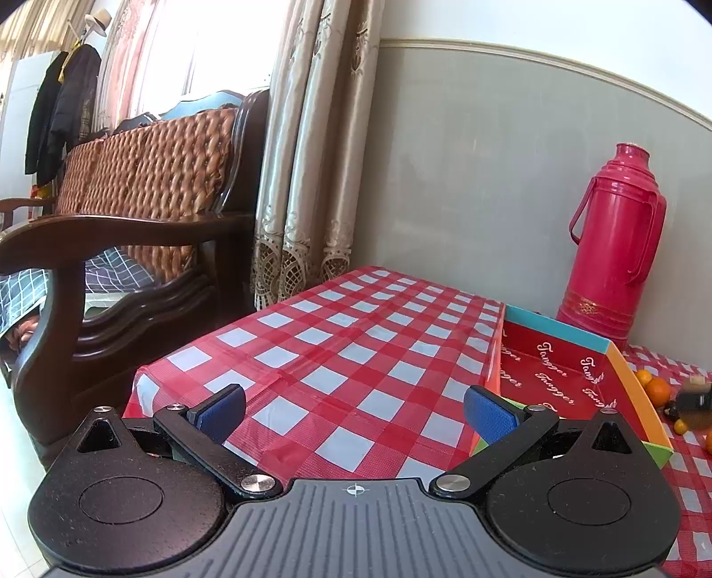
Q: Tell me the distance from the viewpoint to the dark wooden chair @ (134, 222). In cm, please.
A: ~43.9 cm
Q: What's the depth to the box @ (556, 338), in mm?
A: ~374 mm
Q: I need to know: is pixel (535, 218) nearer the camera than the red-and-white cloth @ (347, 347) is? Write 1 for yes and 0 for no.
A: 0
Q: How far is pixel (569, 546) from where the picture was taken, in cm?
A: ~3.6 cm
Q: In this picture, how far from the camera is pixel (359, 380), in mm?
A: ~296 mm
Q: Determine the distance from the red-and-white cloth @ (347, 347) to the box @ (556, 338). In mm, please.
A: ~272 mm
